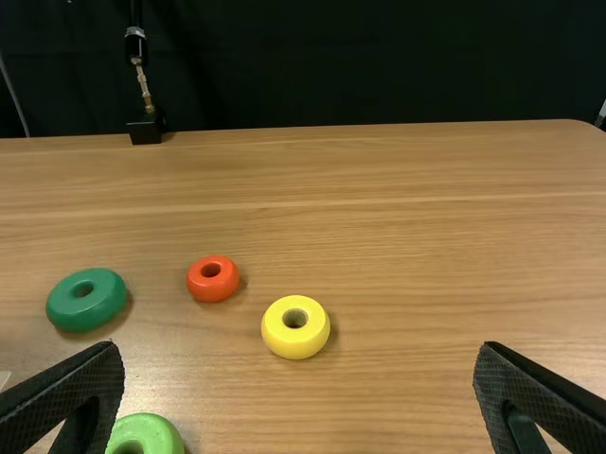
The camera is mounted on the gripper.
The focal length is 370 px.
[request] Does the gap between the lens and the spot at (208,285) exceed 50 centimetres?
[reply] no
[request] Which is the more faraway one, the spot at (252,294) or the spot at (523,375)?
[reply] the spot at (252,294)
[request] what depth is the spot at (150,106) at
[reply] 58 centimetres
